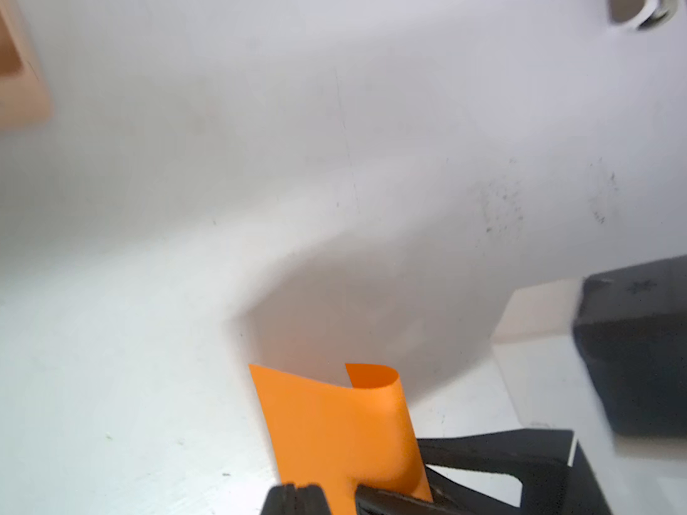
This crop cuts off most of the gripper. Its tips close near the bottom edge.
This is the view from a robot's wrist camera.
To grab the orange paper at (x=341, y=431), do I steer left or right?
right
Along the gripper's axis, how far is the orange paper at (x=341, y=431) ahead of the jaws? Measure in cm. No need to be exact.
around 7 cm
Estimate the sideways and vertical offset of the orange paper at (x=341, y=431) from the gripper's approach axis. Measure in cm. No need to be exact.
right: 2 cm, then down: 5 cm
